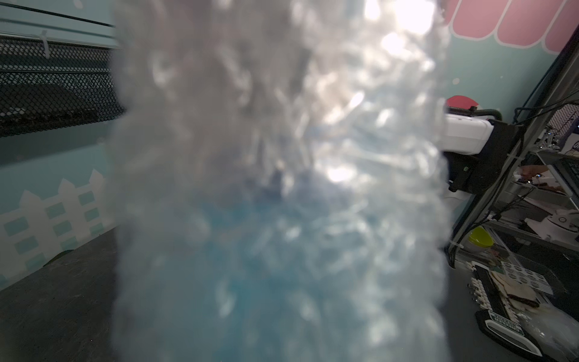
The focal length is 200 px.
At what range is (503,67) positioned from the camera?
0.517 metres

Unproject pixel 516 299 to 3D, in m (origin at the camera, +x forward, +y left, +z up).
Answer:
(0.582, -0.649, -0.336)

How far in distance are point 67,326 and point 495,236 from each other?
135.0 centimetres

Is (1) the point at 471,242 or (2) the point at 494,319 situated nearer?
(2) the point at 494,319

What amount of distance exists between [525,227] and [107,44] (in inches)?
63.70

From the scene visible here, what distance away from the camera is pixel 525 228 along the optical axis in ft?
2.940

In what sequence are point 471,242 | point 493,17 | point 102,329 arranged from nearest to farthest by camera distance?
point 102,329 < point 493,17 < point 471,242

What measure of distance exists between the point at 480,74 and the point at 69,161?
41.62 inches

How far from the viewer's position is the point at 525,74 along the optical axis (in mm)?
509

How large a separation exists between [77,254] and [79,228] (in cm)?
8.1

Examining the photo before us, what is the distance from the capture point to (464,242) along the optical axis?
28.05 inches

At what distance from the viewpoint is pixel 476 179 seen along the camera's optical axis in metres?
0.355

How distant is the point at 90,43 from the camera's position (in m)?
0.448

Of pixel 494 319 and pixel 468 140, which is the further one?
pixel 494 319

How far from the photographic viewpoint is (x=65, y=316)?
0.385 meters

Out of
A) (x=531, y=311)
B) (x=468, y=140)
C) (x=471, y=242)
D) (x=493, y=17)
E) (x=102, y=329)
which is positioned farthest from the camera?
(x=471, y=242)

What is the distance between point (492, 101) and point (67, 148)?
42.59 inches

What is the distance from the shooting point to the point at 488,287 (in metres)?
0.609

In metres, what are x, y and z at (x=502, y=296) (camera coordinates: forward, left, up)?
(0.589, -0.616, -0.330)

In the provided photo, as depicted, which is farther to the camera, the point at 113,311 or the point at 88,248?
the point at 88,248

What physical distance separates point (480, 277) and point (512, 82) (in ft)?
1.779

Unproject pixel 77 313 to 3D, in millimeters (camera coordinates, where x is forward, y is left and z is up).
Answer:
(392, 418, -251)

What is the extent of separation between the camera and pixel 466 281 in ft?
2.091
